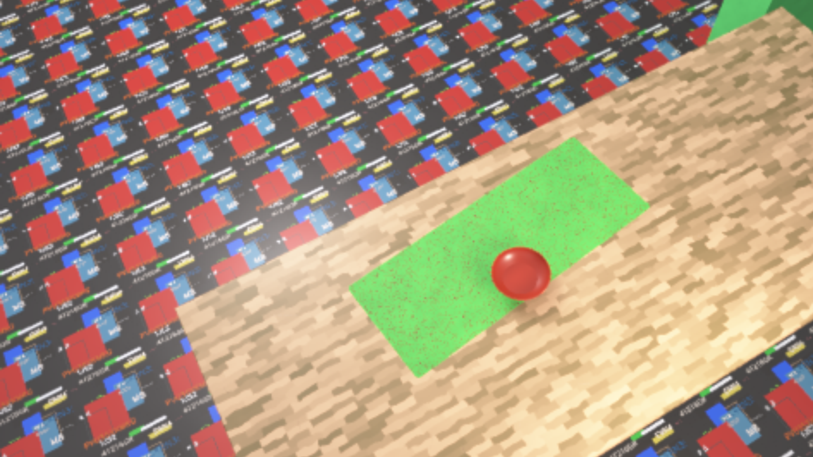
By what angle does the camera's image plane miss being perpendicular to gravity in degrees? ~31°
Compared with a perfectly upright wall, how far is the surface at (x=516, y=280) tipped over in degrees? ~89°
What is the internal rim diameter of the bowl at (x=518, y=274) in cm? ~9.8 cm
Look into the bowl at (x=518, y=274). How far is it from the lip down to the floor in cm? ~2.2 cm
